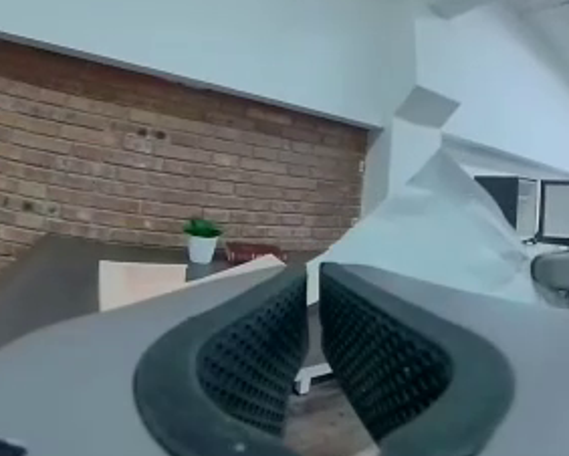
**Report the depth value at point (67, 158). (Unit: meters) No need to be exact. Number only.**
1.04

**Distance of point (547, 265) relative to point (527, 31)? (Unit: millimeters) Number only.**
4043

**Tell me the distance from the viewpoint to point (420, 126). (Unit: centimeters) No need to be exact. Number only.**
155

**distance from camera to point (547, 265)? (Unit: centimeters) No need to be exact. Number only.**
20

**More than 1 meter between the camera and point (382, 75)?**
yes

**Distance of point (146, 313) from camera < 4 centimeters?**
no

